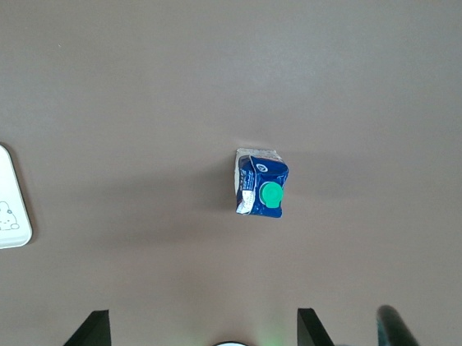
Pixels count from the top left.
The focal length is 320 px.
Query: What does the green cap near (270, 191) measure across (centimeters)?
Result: around 3.2 centimeters
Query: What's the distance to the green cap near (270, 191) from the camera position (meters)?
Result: around 0.431 meters
